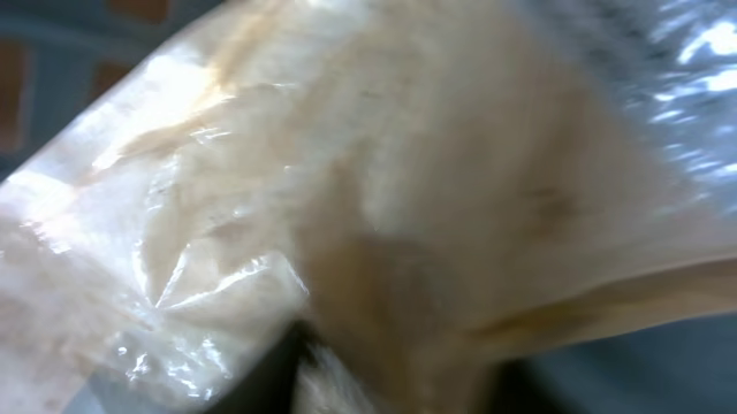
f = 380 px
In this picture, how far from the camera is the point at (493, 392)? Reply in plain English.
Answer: Roughly 61 mm from the viewpoint.
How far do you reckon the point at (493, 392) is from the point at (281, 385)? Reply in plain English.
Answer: They're about 39 mm apart.
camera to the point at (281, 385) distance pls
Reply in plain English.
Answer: About 72 mm.
